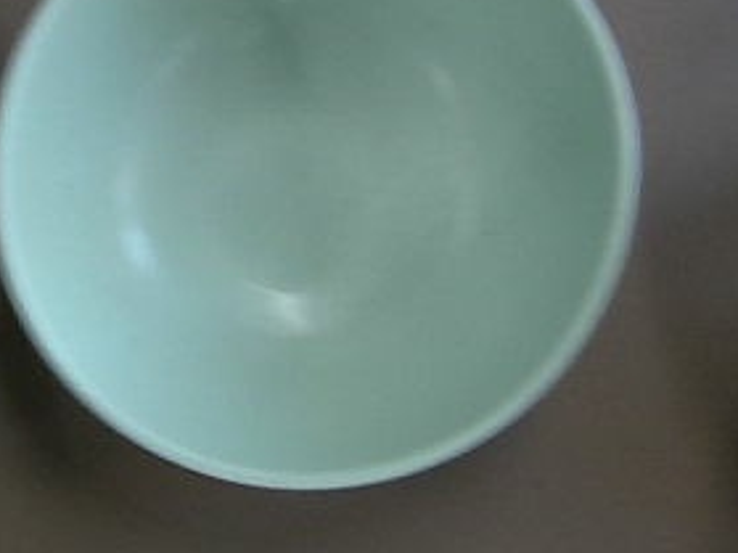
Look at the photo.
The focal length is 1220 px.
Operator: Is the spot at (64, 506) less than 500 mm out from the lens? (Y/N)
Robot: Y
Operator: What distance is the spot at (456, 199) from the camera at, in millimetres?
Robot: 295 mm
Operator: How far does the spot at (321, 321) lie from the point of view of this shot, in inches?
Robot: 11.6 in
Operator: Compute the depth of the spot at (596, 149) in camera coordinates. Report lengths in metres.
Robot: 0.273 m
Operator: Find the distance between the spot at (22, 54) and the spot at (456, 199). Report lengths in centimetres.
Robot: 10.7 cm
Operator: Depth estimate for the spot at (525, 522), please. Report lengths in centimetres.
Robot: 31.6 cm
